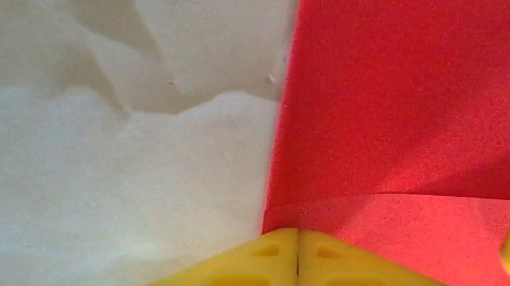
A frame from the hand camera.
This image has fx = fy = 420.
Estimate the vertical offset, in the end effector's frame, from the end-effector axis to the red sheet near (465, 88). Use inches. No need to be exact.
Go 1 inch up.
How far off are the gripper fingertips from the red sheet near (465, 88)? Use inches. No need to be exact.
2 inches from the fingertips.
